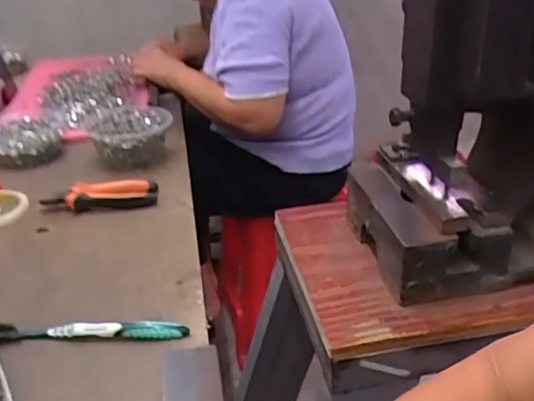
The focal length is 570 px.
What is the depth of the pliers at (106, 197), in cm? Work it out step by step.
Edges: (38, 201), (158, 192)
Real size parallel to the image plane ≈ 16.1 cm
Apparent size = sqrt((158 - 38)^2 + (201 - 192)^2) = 120 px
Distance from the camera = focal length * real size / apparent size = 570 * 16.1 / 120 = 76.5 cm
